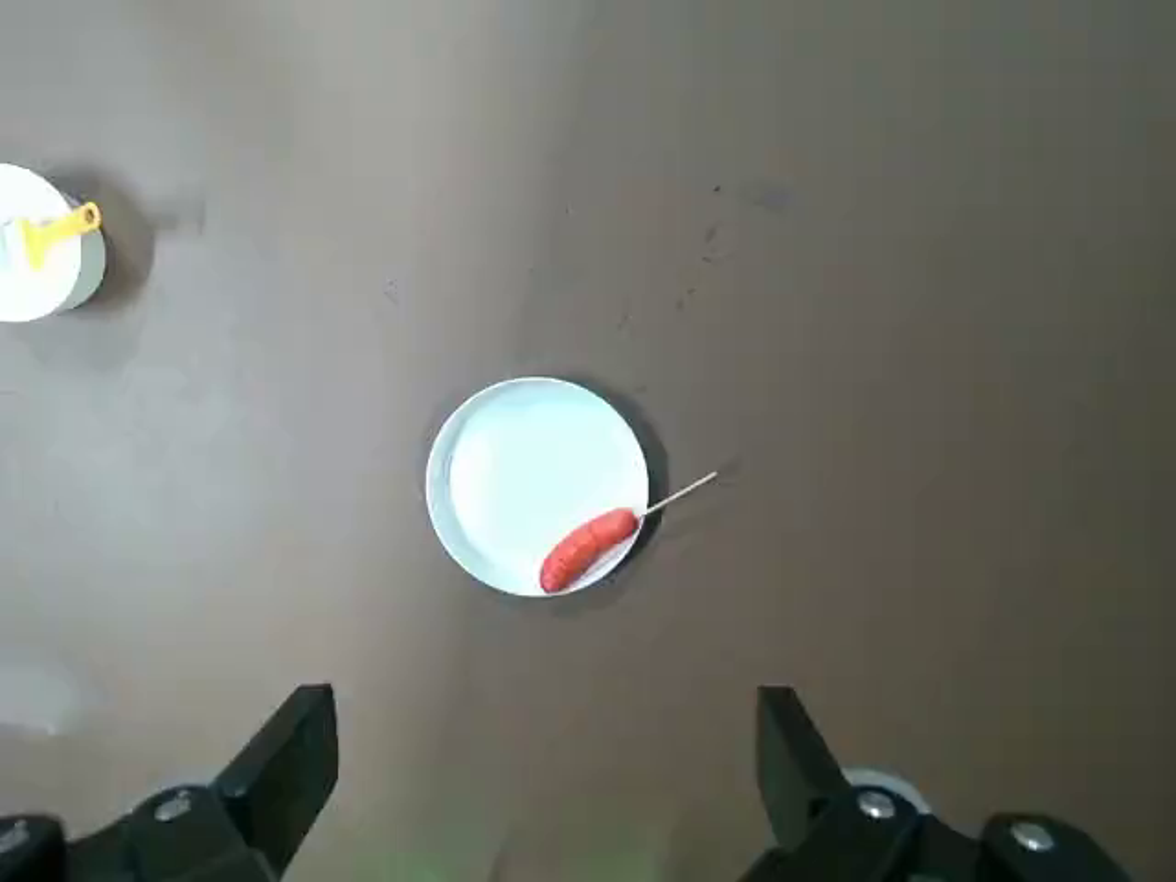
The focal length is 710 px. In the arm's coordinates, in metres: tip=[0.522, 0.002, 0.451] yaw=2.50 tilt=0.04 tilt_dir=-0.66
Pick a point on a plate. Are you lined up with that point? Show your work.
Plate: at (522, 467)
Going straight down, the gripper lands at: (602, 449)
Error right in the picture ≈ -0.066 m
Error up in the picture ≈ -0.015 m
Picture right, in the arm's axes = (cos(yaw), sin(yaw)) = (cos(2.50), sin(2.50)) = (-0.801, 0.598)
Picture up, in the arm's axes = (-sin(yaw), cos(yaw)) = (-0.598, -0.801)
Move = error right × picture right + error up × picture up = -0.066 × (-0.801, 0.598) + (-0.015) × (-0.598, -0.801) = (0.062, -0.027) m
Goal = tip + move = (0.522, 0.002) + (0.062, -0.027) = (0.584, -0.025) m
Distance to move = √(0.062² + (-0.027)²) = 0.068 m
Lined up (within 0.02 m)? 0.068 ≥ 0.02, so no
